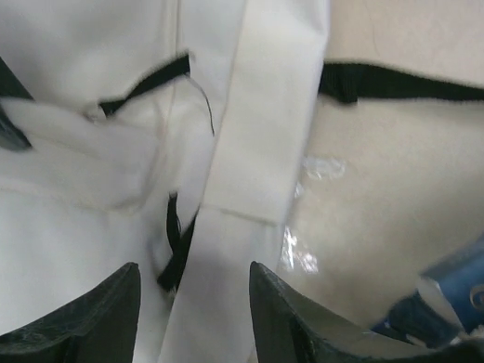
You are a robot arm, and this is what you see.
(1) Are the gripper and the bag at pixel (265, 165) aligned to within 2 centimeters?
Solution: no
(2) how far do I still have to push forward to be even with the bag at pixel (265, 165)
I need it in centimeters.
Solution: roughly 6.5 centimeters
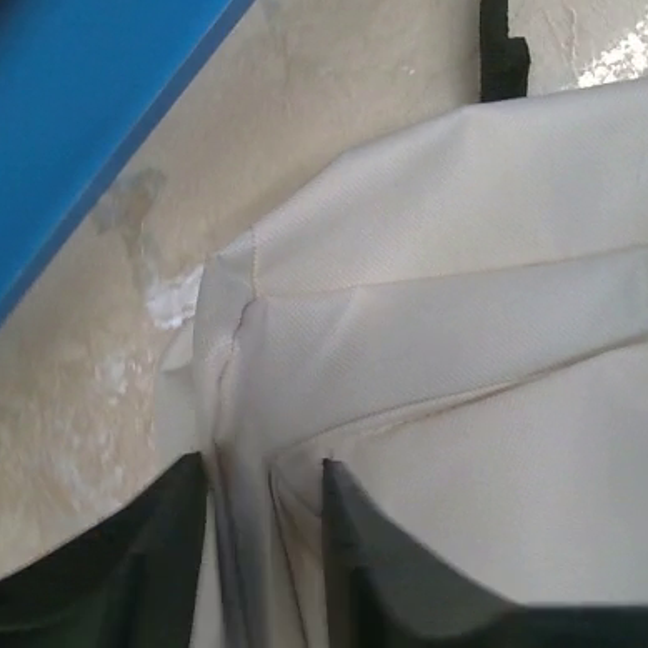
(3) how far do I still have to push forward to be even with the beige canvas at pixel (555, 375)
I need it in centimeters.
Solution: roughly 3.1 centimeters
